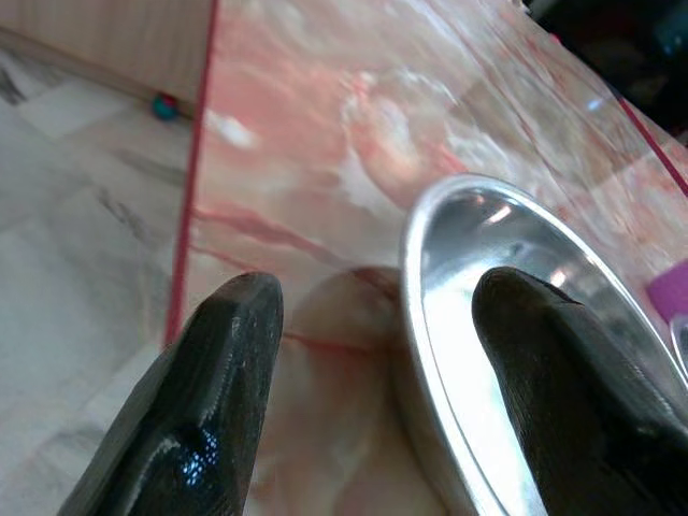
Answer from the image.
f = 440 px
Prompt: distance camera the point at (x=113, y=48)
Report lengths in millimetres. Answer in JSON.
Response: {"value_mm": 1001}

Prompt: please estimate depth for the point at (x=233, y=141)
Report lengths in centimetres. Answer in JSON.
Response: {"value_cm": 18.8}

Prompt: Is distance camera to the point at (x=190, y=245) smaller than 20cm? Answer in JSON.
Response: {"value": true}

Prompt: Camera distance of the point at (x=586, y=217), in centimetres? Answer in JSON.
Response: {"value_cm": 38.3}

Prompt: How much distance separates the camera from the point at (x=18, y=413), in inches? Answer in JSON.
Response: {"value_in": 28.9}

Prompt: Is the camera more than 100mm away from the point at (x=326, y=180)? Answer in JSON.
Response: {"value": true}

